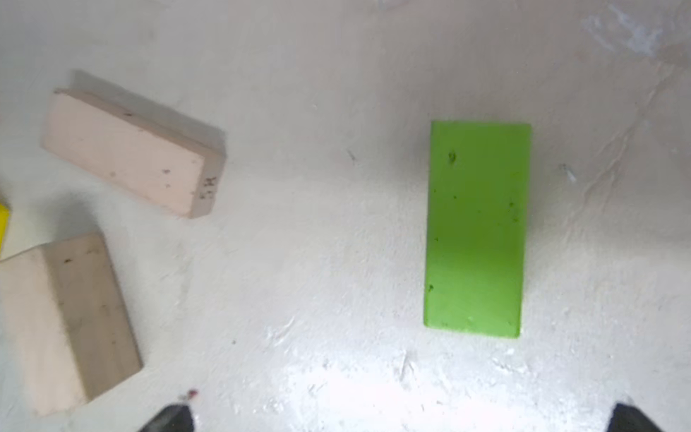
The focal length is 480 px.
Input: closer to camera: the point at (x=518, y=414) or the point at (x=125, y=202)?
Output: the point at (x=518, y=414)
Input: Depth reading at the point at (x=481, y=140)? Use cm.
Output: It's roughly 13.6 centimetres from the lens.
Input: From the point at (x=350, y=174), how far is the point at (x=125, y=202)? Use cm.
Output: approx 10.4 centimetres
